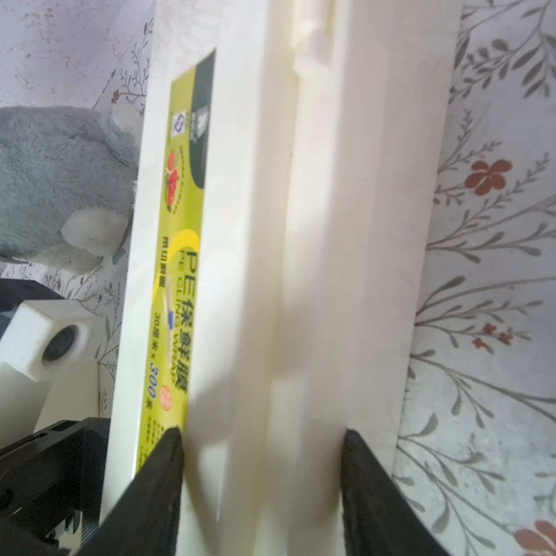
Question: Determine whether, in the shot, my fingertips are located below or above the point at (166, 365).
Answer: Below.

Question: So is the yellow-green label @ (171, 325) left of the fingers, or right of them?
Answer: Left.

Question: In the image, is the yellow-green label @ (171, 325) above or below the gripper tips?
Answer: Above.

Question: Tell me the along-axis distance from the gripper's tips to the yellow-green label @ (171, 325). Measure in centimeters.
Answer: 2.6cm.

